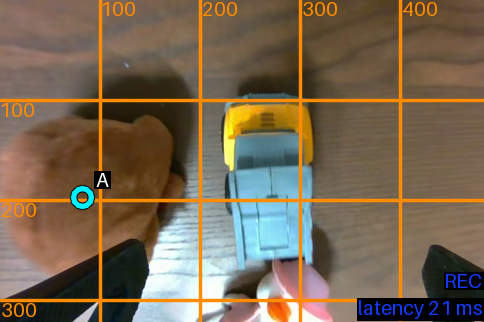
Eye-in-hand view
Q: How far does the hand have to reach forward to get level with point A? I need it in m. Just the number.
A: 0.053
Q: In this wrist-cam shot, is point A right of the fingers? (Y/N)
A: N
